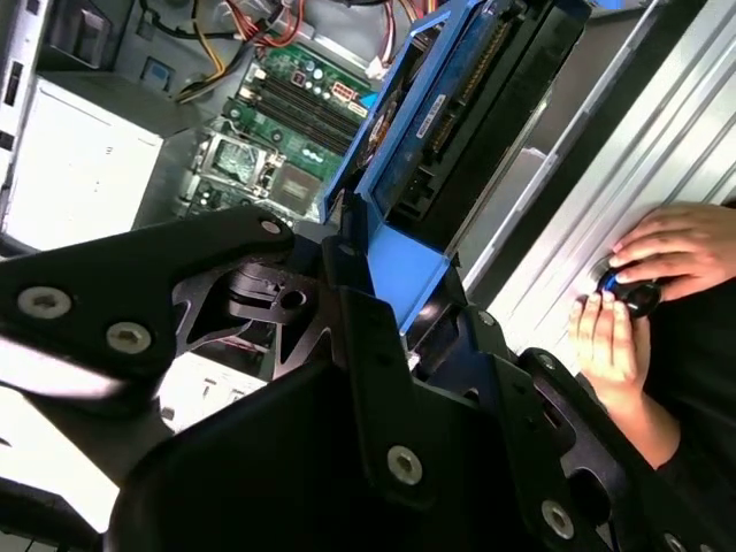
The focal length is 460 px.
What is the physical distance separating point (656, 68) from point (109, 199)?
0.368m

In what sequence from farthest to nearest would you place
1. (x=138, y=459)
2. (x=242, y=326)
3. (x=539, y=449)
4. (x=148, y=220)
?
(x=148, y=220) → (x=242, y=326) → (x=539, y=449) → (x=138, y=459)

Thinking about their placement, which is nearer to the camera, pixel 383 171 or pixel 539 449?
pixel 539 449

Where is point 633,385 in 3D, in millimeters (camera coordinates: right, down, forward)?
(322, 136, 545)

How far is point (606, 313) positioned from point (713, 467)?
1.048ft

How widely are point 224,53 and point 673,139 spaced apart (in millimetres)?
464

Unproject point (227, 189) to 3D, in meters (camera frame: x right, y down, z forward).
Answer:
(-0.138, -0.084, 0.451)

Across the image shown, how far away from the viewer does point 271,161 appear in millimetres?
442

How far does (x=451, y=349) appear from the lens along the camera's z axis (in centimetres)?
12.2

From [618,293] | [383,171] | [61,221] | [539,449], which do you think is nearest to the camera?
[539,449]

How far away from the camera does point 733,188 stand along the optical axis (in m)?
0.508

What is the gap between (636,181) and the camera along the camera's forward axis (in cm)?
49.5

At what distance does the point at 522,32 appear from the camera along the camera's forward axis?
120mm

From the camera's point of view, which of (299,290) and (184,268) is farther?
(299,290)

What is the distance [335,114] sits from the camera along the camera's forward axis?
0.426 meters

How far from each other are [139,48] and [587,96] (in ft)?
1.234

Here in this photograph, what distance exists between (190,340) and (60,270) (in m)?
0.033

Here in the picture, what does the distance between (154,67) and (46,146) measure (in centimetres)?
16.1

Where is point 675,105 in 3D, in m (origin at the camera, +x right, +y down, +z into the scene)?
(0.319, -0.174, 0.464)

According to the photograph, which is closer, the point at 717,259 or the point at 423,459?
the point at 423,459

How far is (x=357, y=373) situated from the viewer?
77mm

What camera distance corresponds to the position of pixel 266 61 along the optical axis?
0.409 metres

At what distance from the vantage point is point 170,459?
0.057 meters
